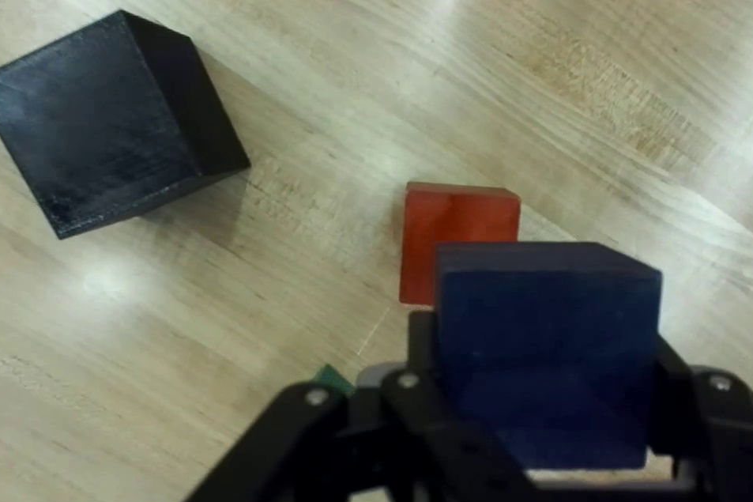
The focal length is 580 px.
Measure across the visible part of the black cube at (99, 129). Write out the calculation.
Physical size ≈ 9.4 cm
Edges: (17, 168), (209, 77)
Apparent size = √((209 − 17)² + (168 − 77)²) = 212 px
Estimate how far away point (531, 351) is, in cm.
14.4
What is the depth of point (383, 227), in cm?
30.7
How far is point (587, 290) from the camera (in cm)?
14.3
